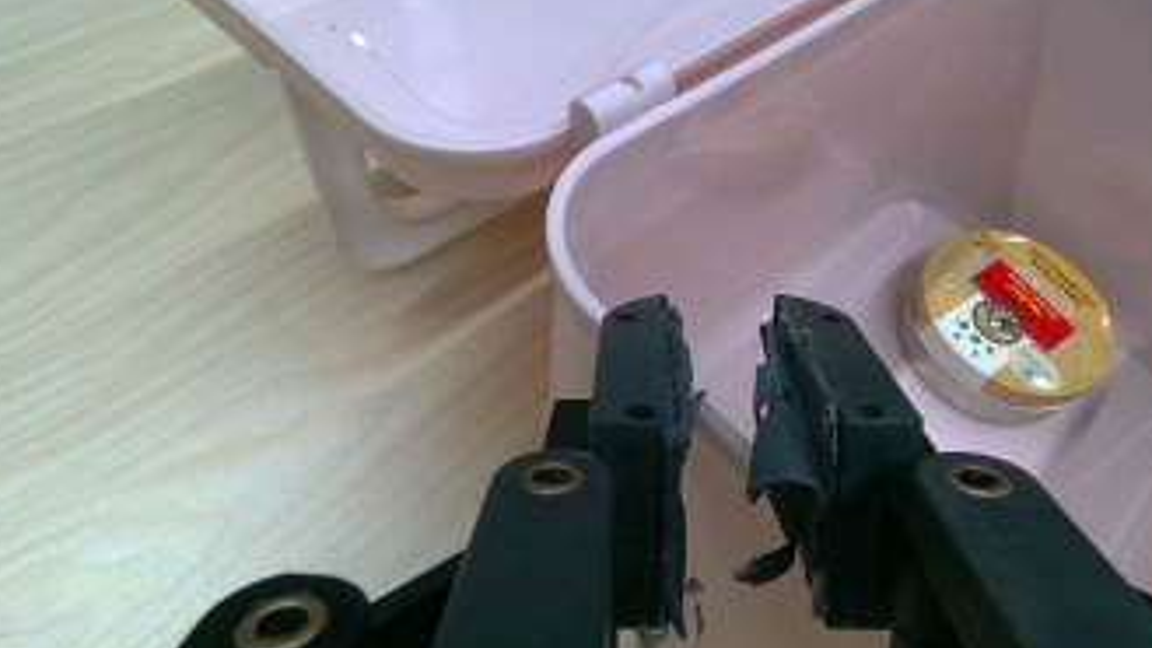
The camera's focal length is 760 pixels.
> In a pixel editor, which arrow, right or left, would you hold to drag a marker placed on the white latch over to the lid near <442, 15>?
left
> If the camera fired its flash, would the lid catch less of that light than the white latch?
yes
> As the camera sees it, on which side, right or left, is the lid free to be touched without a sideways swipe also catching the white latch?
left
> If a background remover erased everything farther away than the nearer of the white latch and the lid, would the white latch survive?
yes
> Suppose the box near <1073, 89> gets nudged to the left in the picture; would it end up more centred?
yes
